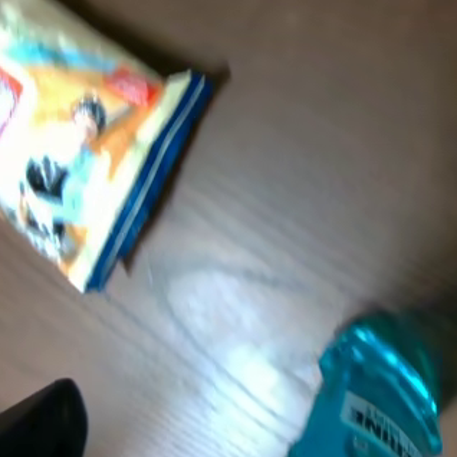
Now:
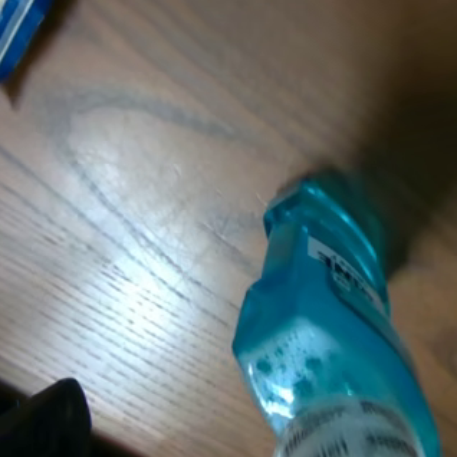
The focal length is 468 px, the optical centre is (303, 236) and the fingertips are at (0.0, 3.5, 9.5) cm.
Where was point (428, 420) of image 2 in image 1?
out of view
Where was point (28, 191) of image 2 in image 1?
[138, 339]
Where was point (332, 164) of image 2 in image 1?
[380, 306]
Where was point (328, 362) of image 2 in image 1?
out of view
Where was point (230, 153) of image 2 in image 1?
[292, 301]
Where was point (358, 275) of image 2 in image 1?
[392, 424]
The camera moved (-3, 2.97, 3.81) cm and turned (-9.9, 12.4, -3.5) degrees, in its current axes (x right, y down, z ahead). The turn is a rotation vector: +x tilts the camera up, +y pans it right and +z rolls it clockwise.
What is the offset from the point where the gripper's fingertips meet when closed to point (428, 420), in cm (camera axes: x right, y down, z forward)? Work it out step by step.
Match in image 1: out of view, so can't triangulate
Depth by eye ≈ 12.0 cm
Right of the camera = (x - centre x) · depth / focal length = (428 - 303) · 12.0 / 468 = 3.2 cm
Down from the camera = (y - centre y) · depth / focal length = (420 - 236) · 12.0 / 468 = 4.7 cm
Offset = (right, down, depth) - fingertips = (3.2, 4.7, 12.0) - (0.0, 3.5, 9.5) = (3.2, 1.2, 2.5) cm
Between the fingers? no
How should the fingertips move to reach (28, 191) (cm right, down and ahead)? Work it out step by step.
Match in image 1: (138, 339)
Lens distortion: small
With the camera's turn undone = (138, 339) rotated by (9.9, -12.4, 3.5) degrees = (14, 249)
Shift in y = 249 - 191 = 58 px
Pixels from centre = 249 - 236 = 13 px
Depth = (focal length · move down - pixels from centre · move ahead) / shift = (468 · 2.97 - 13 · 3.81) / 58 = (1389.96 - 49.53) / 58 = 1340.43 / 58 = 23.1 cm
Right of the camera = (x - centre x) · depth / focal length = (28 - 303) · 23.1 / 468 = -13.6 cm
Down from the camera = (y - centre y) · depth / focal length = (191 - 236) · 23.1 / 468 = -2.2 cm
Offset = (right, down, depth) - fingertips = (-13.6, -2.2, 23.1) - (0.0, 3.5, 9.5) = (-13.6, -5.7, 13.6) cm
Between the fingers? no
